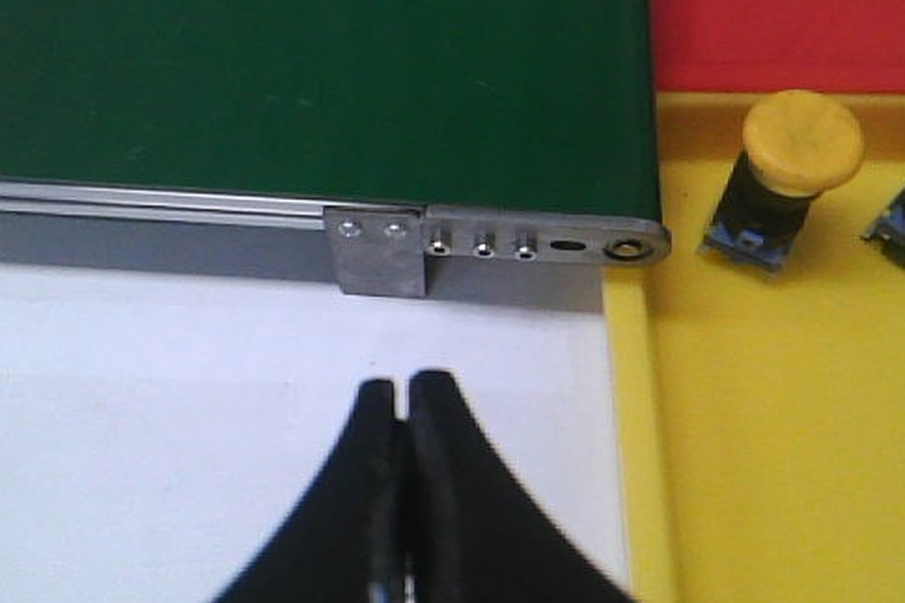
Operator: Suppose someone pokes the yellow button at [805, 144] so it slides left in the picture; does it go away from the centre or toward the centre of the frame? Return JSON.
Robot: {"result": "toward the centre"}
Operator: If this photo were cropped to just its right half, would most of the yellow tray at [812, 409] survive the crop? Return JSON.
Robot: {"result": "yes"}
